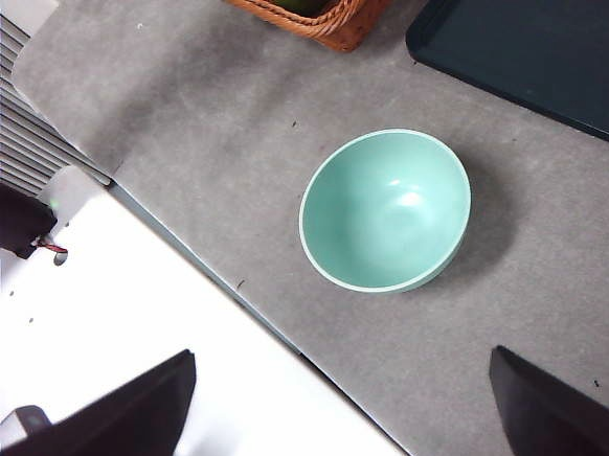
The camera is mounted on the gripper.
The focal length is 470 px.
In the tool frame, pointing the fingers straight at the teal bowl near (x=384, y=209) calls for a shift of 1.3 inches right and 1.3 inches down.
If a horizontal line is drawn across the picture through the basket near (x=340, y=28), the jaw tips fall below it.
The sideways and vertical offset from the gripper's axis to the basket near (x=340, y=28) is 0.1 inches left and 4.0 inches up.
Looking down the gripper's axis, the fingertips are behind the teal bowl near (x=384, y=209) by 9.9 inches.
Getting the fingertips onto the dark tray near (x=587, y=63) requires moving 7.1 inches right, 2.9 inches up and 10.8 inches forward.
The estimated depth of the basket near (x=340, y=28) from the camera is 15.9 inches.
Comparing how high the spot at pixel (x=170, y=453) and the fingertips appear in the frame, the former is lower.
